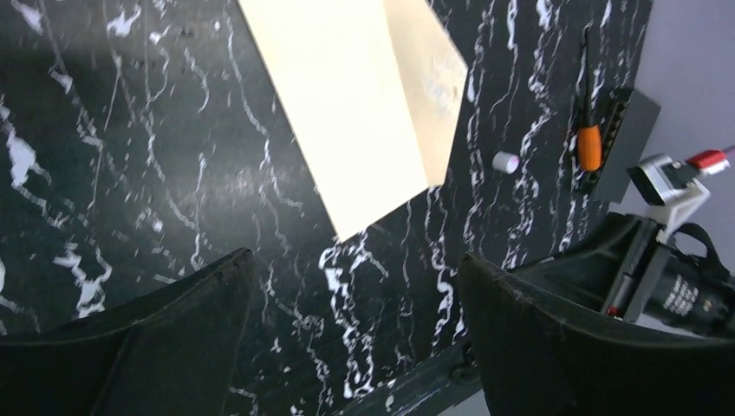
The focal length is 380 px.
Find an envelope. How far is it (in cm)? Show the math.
Pixel: (366, 65)
Edges: (289, 121), (457, 50)
Size in pixels = √((457 − 289)² + (121 − 50)²) = 182 px
Actual size ≈ 15.5 cm
Distance from the camera = focal length × actual size / size in pixels = 380 × 15.5 / 182 = 32.4 cm
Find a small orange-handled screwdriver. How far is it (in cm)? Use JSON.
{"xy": [588, 139], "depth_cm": 50.5}
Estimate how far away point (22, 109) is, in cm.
21.2
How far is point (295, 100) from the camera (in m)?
0.295
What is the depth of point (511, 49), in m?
0.400
